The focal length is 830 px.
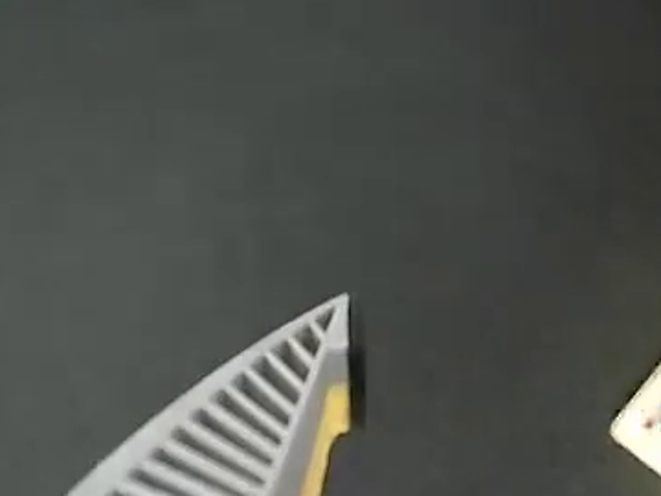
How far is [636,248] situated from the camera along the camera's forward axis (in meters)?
0.23

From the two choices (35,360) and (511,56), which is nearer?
(511,56)

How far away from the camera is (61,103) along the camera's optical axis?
11.80 inches

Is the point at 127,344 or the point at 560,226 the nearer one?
the point at 560,226

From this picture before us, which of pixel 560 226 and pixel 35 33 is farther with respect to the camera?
pixel 35 33

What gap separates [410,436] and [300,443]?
166mm

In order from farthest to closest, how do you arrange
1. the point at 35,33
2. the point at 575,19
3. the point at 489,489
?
the point at 35,33 → the point at 489,489 → the point at 575,19

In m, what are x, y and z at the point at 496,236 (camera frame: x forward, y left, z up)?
(0.245, -0.050, 0.003)

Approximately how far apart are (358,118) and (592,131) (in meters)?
0.07

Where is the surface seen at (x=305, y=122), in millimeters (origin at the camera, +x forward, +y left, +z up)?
(265, 8, 40)

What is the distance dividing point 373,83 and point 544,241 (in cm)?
7.1

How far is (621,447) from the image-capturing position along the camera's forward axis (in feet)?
0.78

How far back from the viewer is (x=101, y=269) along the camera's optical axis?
0.30 m

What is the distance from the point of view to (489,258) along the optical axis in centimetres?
24.7

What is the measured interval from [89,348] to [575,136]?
0.18 m

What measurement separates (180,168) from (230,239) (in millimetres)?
30

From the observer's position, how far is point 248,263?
0.915 ft

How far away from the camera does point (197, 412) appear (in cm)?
10.5

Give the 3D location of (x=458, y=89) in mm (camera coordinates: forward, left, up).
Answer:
(244, -38, 48)

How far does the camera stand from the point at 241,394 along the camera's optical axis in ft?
0.37

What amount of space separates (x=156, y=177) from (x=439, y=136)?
0.10 meters

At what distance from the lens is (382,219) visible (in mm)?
259

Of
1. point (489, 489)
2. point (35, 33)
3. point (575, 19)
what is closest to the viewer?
point (575, 19)
